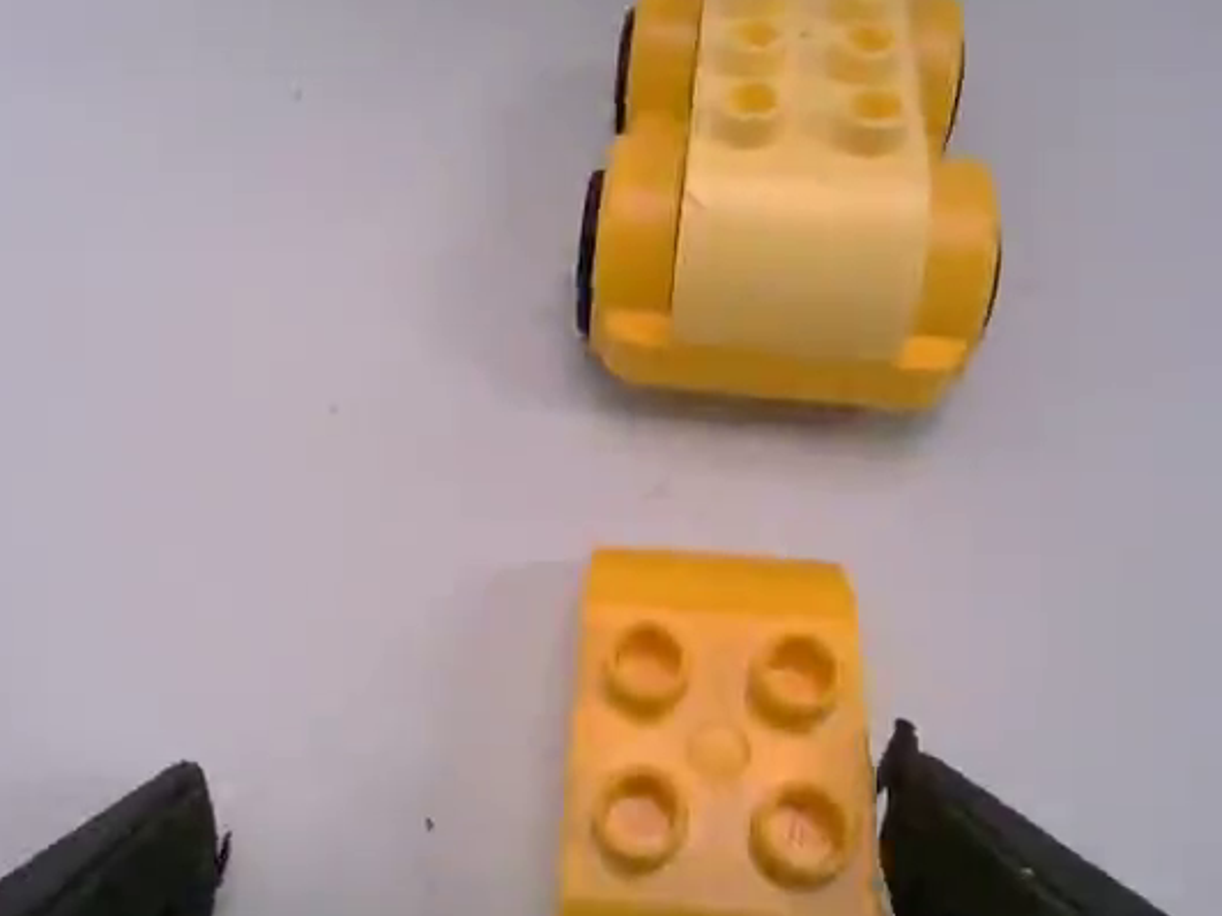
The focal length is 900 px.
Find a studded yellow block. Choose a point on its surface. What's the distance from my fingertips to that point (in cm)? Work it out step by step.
Where the fingertips would meet: pixel (551, 806), depth ≈ 9.5 cm
Studded yellow block: pixel (719, 903), depth ≈ 8.4 cm
Forward = object depth − fingertip depth = 8.4 − 9.5 = -1.1 cm
Right of the fingertips ≈ 1.6 cm
Down from the fingertips ≈ 0.5 cm
Distance = √(forward² + right² + down²) = √((-1.1)² + 1.6² + 0.5²) = 2.0 cm
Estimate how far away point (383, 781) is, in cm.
11.4
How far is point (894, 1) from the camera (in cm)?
13.6
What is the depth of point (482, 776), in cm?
11.4
